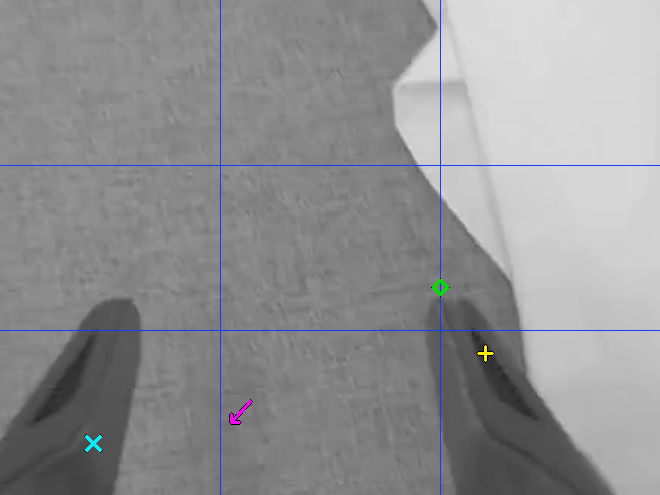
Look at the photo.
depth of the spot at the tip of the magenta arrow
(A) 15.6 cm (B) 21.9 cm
A
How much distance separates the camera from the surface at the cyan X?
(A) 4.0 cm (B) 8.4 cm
B
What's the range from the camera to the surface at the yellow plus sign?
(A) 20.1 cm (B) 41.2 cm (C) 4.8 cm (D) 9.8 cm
D
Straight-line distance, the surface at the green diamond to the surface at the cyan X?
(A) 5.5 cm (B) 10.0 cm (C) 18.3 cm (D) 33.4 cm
B
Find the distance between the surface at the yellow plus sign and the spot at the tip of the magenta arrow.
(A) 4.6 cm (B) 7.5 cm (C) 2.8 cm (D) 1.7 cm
B
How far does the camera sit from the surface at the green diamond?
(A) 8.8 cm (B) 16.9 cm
B
